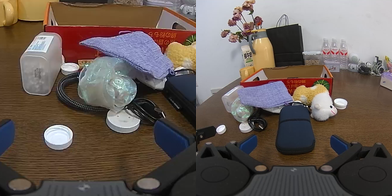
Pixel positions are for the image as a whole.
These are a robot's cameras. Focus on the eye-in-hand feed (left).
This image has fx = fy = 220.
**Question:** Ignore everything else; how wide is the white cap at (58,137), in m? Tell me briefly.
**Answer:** It measures about 0.030m.

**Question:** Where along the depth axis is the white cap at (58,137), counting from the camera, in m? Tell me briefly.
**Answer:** Around 0.219m.

